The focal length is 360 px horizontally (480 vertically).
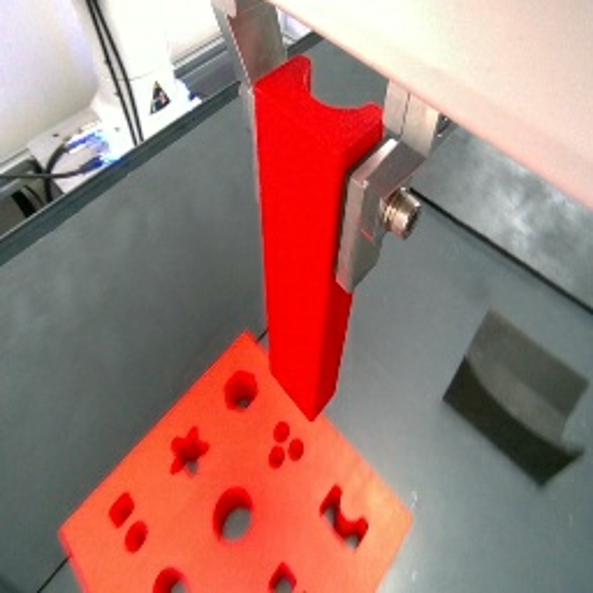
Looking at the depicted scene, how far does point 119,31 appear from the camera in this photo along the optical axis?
1.526ft

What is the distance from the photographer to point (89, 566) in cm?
31.4

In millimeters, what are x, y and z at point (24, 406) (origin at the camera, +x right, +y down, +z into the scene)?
(-251, 76, 340)

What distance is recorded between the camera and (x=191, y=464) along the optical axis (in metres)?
0.376

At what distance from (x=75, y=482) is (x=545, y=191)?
656 mm

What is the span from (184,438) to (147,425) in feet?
0.192

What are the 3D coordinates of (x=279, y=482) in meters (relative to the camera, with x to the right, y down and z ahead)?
(-0.010, 0.133, 0.347)

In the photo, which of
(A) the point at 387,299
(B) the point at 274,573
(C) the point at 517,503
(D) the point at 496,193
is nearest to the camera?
(B) the point at 274,573

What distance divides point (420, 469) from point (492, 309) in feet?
0.603

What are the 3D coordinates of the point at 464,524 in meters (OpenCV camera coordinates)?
(0.182, 0.177, 0.375)

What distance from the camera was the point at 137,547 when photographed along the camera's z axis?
336 mm

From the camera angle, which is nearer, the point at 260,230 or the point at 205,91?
the point at 260,230

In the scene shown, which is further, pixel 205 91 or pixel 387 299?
pixel 205 91

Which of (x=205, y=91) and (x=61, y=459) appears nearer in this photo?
(x=61, y=459)

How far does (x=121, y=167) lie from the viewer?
16.19 inches

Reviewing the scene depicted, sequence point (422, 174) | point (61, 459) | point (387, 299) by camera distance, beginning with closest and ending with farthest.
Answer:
point (61, 459) → point (387, 299) → point (422, 174)

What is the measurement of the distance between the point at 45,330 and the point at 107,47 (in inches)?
11.76

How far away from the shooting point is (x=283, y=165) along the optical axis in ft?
0.464

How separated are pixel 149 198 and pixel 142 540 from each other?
26.3 centimetres

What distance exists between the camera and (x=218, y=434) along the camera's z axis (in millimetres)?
370

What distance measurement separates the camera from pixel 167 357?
1.352 ft

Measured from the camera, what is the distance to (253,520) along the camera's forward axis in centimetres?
33.2

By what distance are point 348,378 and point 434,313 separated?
0.482 feet
